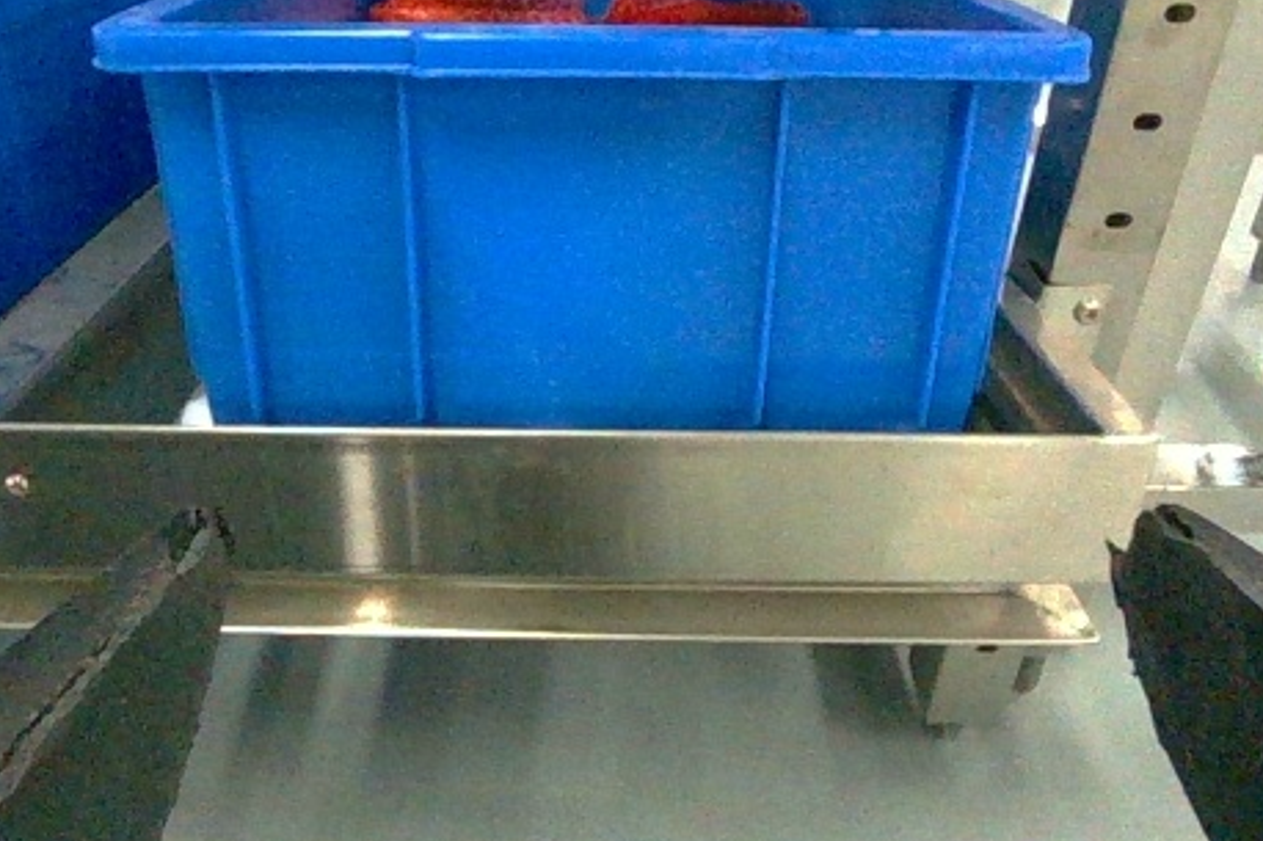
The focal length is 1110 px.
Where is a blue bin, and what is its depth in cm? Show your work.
Location: (448, 224)
Endpoints: (162, 162), (1022, 173)
Apparent size = √((1022 - 162)² + (173 - 162)²) = 860 px
Physical size ≈ 31.5 cm
Depth = focal length × physical size / apparent size = 1110 × 31.5 / 860 = 40.7 cm
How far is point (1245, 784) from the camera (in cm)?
8.5
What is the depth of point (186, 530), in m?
0.094
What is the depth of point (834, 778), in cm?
71.3
